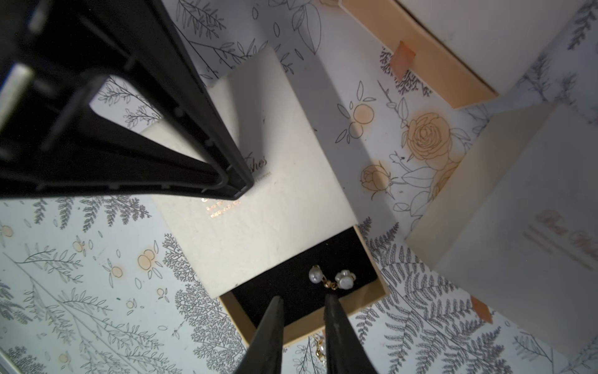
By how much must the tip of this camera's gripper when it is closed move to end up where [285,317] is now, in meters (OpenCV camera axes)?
(-0.011, 0.026, 0.039)

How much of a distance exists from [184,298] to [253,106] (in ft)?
0.480

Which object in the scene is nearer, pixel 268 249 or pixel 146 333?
pixel 268 249

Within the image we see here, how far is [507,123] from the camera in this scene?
0.117 m

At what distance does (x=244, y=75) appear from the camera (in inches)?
3.95

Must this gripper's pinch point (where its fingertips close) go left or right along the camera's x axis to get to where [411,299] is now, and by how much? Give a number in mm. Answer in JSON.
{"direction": "right", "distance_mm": 78}

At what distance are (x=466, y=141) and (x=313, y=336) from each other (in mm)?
166

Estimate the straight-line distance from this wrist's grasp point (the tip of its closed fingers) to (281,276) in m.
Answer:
0.038

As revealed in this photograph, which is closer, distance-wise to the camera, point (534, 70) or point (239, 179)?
point (239, 179)

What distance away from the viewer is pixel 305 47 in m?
0.129

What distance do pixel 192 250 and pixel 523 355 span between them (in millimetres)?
240

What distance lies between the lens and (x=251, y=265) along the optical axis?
11.4cm

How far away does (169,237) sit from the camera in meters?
0.153

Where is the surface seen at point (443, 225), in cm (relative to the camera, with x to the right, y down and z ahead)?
(8.0, 2.0, 11.9)

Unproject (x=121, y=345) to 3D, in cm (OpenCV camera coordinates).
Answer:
(-14.8, 11.9, 17.1)

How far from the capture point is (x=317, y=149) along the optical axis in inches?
4.06

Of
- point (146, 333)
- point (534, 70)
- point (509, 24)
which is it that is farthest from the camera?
point (146, 333)

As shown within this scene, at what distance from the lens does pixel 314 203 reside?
0.107m

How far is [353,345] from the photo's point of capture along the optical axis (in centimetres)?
6.7

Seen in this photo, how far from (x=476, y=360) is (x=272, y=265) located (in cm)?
17.2

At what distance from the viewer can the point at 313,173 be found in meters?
0.105

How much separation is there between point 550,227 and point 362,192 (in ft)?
0.300

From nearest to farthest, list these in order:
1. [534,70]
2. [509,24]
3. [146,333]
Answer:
[509,24], [534,70], [146,333]

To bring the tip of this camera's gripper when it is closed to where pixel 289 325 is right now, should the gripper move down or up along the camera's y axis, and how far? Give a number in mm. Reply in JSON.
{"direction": "down", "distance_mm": 31}

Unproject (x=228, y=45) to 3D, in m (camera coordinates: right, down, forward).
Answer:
(-0.046, -0.083, 0.131)

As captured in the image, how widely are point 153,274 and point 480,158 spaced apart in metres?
0.232
